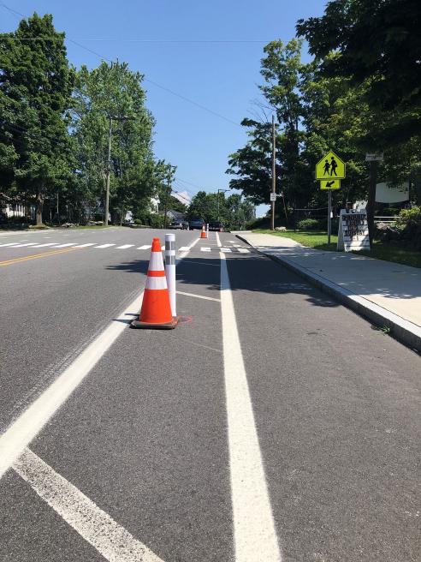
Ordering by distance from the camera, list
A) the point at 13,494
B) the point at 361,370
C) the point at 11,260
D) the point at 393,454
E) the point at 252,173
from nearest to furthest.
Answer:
the point at 13,494
the point at 393,454
the point at 361,370
the point at 11,260
the point at 252,173

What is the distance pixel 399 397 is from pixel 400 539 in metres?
1.94

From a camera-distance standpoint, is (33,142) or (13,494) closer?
(13,494)

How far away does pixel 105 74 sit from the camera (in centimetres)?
5625

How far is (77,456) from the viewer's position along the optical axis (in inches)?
116

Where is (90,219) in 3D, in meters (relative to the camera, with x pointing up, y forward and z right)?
(8.02, 63.91, -15.76)

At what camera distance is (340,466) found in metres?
2.90

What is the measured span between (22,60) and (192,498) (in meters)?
45.8

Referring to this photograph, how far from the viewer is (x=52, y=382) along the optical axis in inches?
163

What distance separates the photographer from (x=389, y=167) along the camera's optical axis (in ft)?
61.2

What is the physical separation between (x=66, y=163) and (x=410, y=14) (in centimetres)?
4108

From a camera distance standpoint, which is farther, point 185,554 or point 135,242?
point 135,242

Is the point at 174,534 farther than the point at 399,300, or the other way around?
the point at 399,300

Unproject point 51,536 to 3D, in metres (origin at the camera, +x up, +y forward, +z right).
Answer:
(-1.16, 2.22, -0.72)

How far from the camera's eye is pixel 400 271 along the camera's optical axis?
11117mm

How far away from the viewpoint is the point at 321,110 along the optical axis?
4341 centimetres

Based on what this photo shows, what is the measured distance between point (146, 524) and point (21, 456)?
103cm

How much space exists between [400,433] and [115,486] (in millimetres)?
1969

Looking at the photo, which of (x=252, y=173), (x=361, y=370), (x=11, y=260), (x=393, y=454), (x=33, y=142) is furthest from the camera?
(x=252, y=173)

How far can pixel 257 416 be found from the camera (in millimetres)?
3572

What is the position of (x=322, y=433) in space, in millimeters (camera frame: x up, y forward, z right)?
(-1038, 3332, 763)

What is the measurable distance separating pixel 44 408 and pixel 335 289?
249 inches

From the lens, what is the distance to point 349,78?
11.7 meters
